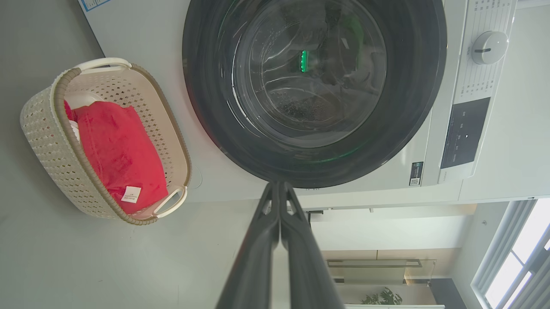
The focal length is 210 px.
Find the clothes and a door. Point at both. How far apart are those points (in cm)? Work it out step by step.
Clothes: pixel (116, 145), depth ~ 34.2 cm
Door: pixel (313, 90), depth ~ 46.6 cm
Gap across the image ~ 37.6 cm
Depth gap = 46.6 - 34.2 = 12.4 cm
Straight-line distance = sqrt(gap across the image**2 + depth gap**2) = sqrt(37.6**2 + 12.4**2) = 39.6 cm
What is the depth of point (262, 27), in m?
0.405
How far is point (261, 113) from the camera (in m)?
0.487
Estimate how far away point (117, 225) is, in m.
0.481
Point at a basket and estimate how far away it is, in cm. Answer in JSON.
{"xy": [47, 129], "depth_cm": 26.7}
